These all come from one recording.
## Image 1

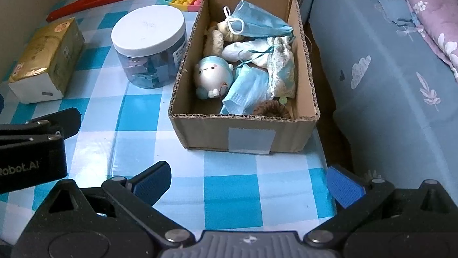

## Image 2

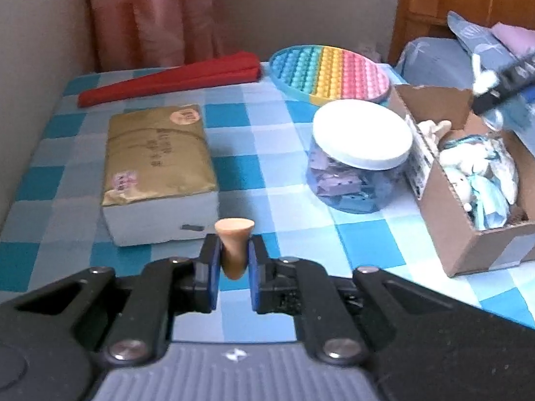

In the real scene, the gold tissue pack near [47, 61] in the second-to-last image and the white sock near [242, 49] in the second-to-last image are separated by 11.1 inches, point to point.
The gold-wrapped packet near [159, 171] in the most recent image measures 3.6 inches across.
